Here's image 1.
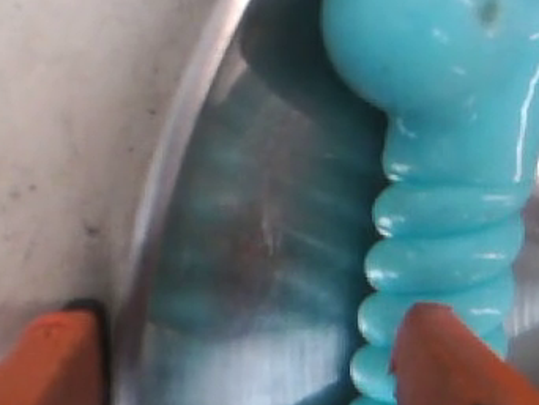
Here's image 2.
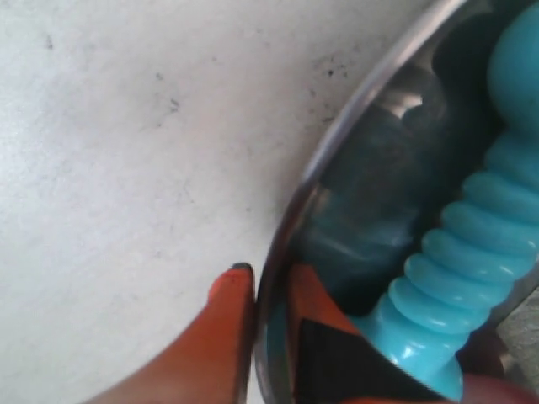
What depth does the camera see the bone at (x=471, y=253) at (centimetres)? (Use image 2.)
That's 9.1 cm.
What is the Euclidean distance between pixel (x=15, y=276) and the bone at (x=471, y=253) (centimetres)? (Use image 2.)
roughly 13.6 cm
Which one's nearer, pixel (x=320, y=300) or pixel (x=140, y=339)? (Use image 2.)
Pixel (x=320, y=300) is closest.
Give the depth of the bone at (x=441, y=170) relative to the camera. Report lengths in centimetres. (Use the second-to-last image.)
About 11.7 cm.
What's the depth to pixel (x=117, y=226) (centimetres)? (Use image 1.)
It's 12.0 cm away.
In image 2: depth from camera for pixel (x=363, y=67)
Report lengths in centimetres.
Roughly 12.2 cm from the viewpoint.
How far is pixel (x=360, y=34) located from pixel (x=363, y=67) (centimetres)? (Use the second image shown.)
Looks like 0.9 cm.
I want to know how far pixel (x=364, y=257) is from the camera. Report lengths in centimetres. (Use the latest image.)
Its depth is about 11.7 cm.
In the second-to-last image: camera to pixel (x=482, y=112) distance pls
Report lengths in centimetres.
Roughly 11.2 cm from the viewpoint.
